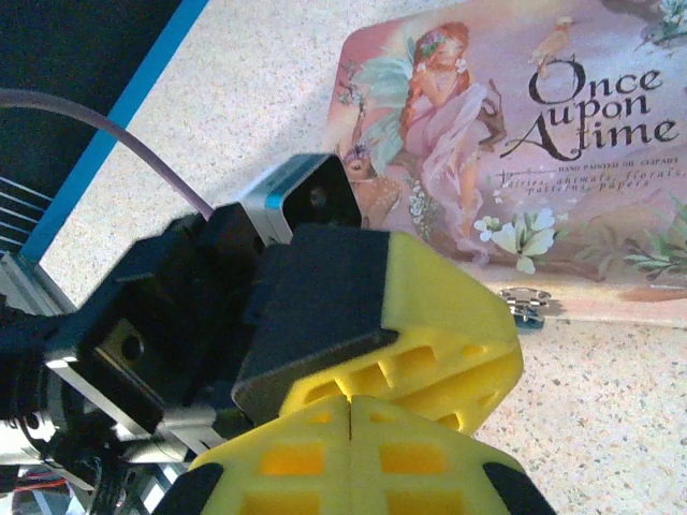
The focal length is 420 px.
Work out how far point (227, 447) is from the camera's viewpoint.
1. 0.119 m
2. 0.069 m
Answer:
2. 0.069 m
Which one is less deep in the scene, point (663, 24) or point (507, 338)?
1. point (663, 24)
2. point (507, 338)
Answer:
2. point (507, 338)
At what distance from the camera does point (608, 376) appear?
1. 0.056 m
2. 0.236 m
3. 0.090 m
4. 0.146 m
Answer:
2. 0.236 m
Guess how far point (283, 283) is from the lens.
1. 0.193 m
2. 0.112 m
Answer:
2. 0.112 m
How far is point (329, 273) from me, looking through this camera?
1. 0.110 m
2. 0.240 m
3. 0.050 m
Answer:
1. 0.110 m
